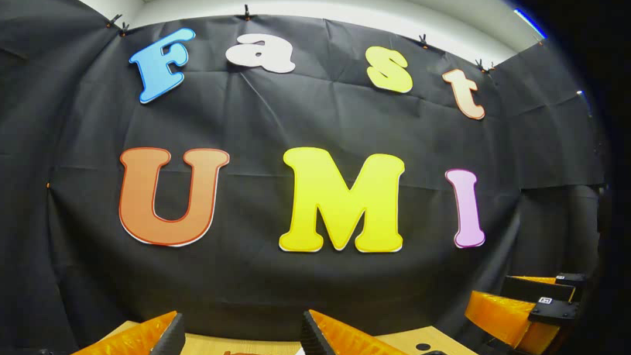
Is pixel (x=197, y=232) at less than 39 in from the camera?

yes

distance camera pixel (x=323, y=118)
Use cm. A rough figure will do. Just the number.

63

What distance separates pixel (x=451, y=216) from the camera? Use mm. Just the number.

660

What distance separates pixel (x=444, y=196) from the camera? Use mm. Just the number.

661

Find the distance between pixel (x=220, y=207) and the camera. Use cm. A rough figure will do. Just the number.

52

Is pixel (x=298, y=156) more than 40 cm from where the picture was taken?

yes

